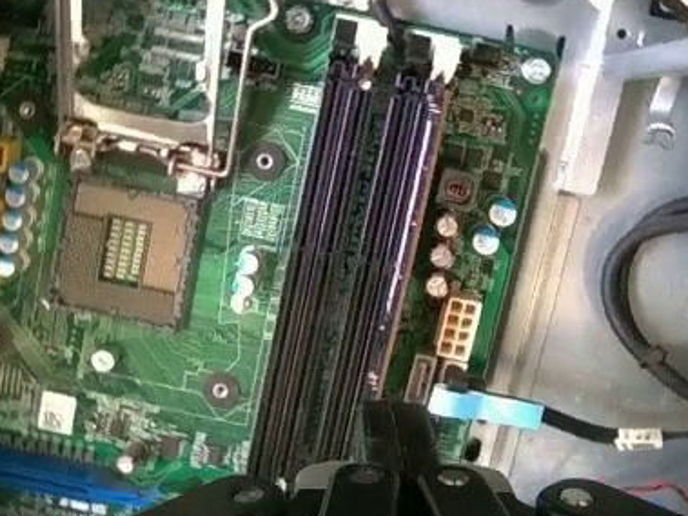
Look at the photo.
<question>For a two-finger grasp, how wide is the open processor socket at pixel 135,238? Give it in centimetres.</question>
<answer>I'd estimate 4.0 cm.</answer>
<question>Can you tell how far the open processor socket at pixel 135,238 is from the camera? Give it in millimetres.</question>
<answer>The open processor socket at pixel 135,238 sits about 222 mm away.</answer>
